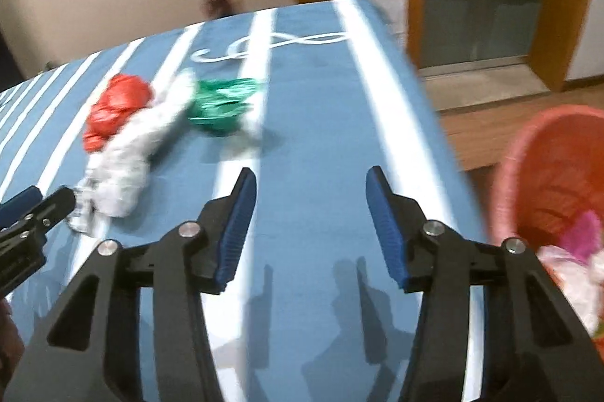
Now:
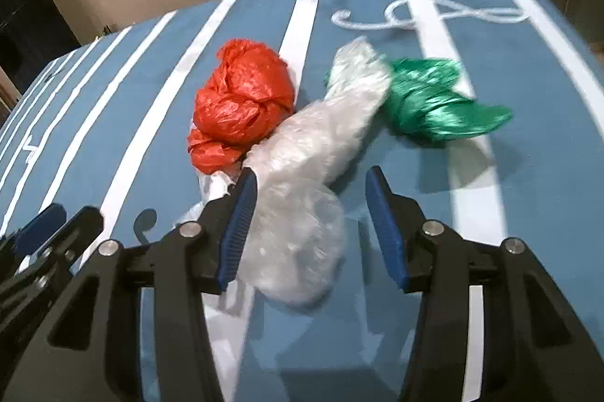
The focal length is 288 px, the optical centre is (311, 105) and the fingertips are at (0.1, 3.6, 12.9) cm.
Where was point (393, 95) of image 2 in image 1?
[193, 102]
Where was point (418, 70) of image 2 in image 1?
[227, 87]
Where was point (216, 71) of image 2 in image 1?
[102, 94]
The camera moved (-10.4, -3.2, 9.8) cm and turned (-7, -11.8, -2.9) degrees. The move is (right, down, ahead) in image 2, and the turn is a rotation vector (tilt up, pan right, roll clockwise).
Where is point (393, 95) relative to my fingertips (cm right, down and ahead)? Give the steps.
Match in image 1: (193, 102)
Lens distortion: too large to triangulate
Depth ≈ 16.9 cm
Right of the camera ≈ 5.0 cm
Down from the camera ≈ -0.6 cm
Offset = (right, down, depth) - fingertips = (5.0, -0.6, 16.9) - (0.1, 3.6, 12.9) = (4.9, -4.2, 4.0) cm
Between the fingers? no
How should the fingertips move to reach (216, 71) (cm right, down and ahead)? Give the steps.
Match in image 1: (102, 94)
Lens distortion: too large to triangulate
Depth ≈ 19.2 cm
Right of the camera ≈ -6.7 cm
Down from the camera ≈ -2.3 cm
Offset = (right, down, depth) - fingertips = (-6.7, -2.3, 19.2) - (0.1, 3.6, 12.9) = (-6.8, -5.9, 6.3) cm
Between the fingers? no
